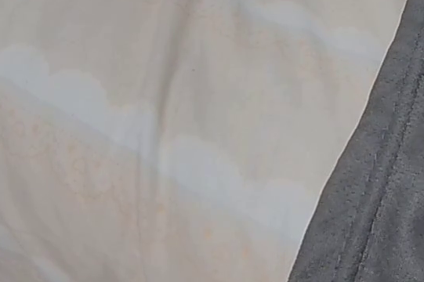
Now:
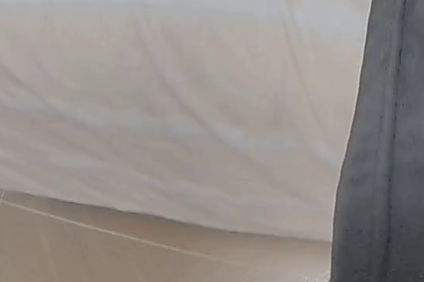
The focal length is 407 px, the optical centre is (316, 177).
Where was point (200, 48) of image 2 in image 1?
[29, 155]
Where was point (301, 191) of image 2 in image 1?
out of view
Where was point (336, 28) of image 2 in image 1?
[205, 195]
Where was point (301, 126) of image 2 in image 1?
out of view
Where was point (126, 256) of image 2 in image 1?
out of view
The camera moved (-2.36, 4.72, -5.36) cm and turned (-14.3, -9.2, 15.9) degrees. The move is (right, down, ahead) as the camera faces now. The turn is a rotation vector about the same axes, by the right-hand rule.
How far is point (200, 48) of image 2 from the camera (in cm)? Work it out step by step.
Same point in image 1: (29, 155)
Lens distortion: too large to triangulate
Estimated depth ≈ 18.4 cm
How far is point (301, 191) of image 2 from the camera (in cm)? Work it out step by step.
Same point in image 1: out of view, so can't triangulate
Estimated depth ≈ 25.6 cm
